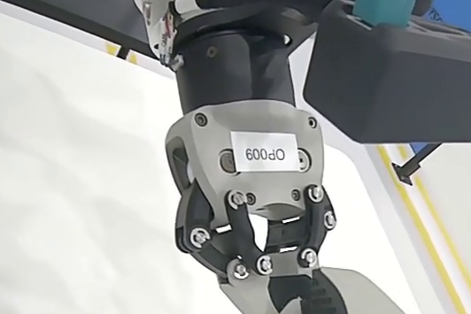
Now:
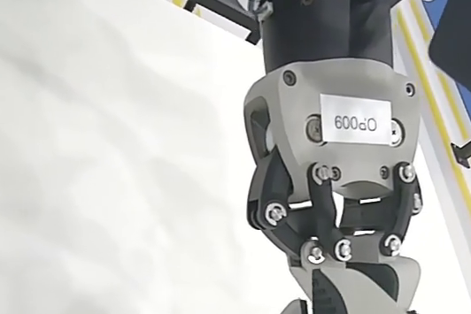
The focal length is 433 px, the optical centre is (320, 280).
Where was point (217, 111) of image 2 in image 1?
[155, 150]
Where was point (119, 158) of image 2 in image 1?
[63, 201]
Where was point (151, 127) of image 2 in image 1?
[93, 169]
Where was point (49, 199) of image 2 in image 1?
out of view
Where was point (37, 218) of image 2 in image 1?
out of view
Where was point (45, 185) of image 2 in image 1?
out of view
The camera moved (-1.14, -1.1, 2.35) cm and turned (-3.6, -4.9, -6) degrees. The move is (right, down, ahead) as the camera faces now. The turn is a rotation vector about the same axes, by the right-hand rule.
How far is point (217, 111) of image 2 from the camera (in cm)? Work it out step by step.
In image 1: (155, 150)
Lens distortion: small
Without the rotation = (155, 150) rotated by (3.6, 4.9, 6) degrees = (209, 109)
Parallax in x = 209 - 217 = -8 px, too small to triangulate
Depth: about 39.3 cm
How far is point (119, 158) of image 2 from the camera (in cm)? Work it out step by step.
In image 1: (63, 201)
Lens distortion: small
Without the rotation = (63, 201) rotated by (3.6, 4.9, 6) degrees = (118, 153)
Parallax in y = 153 - 158 = -5 px, too small to triangulate
Depth: about 31.3 cm
